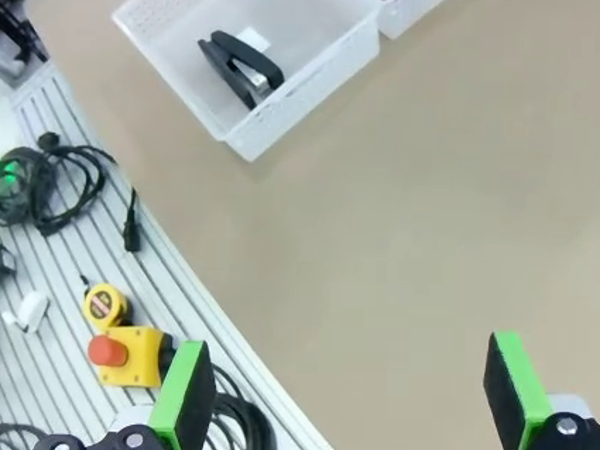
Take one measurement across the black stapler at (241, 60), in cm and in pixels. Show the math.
Actual size: about 5.0 cm
Endpoints: (222, 78), (255, 49)
Size in the image = sqrt((255 - 222)^2 + (78 - 49)^2) = 44 px
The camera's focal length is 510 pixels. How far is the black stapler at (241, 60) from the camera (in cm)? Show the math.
Distance = focal length * actual size / size in the image = 510 * 5.0 / 44 = 58.0 cm
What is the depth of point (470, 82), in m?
0.523
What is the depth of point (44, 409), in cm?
62.2
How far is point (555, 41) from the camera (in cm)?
52.0
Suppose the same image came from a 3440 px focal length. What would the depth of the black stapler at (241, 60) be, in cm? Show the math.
Distance = focal length * actual size / size in the image = 3440 * 5.0 / 44 = 390.9 cm
